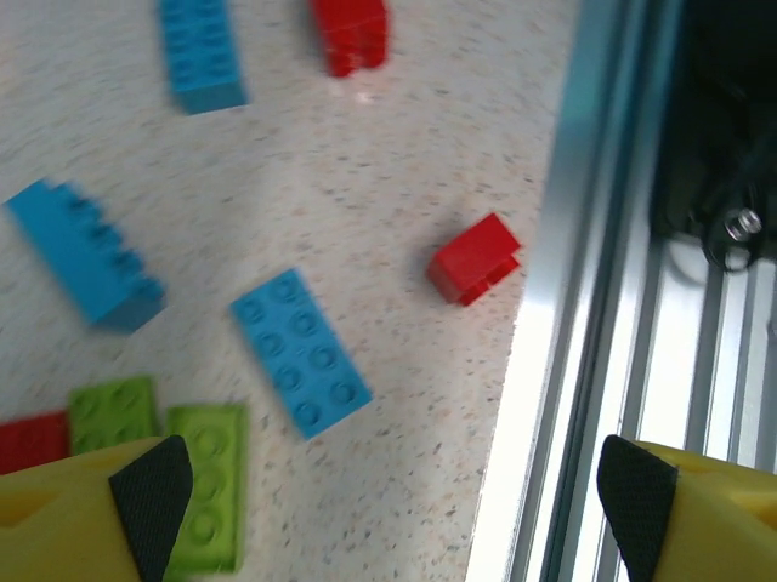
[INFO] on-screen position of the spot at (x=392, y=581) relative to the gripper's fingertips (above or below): below
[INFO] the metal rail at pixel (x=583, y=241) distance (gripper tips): 170 mm
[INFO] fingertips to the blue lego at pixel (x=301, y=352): 106 mm
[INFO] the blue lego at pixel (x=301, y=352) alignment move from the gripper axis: 38 mm left, 37 mm down
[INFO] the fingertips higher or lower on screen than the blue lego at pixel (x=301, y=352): lower
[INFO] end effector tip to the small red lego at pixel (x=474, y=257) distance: 112 mm
